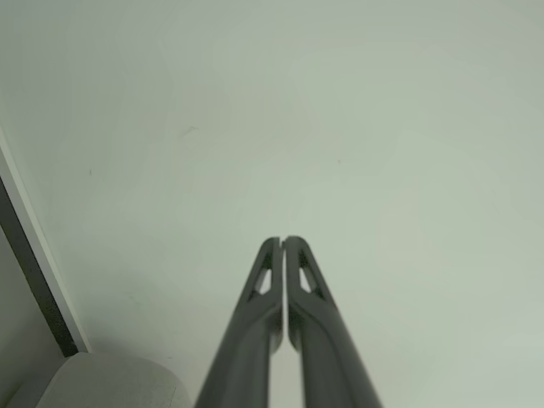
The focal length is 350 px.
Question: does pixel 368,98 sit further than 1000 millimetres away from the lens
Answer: No.

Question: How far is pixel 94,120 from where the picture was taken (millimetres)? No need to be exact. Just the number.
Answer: 555

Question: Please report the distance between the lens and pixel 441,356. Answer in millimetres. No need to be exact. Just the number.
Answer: 802

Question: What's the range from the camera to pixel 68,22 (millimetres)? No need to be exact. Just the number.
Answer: 490

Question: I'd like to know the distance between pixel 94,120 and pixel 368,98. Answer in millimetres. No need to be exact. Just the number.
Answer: 429

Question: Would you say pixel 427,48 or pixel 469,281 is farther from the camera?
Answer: pixel 469,281

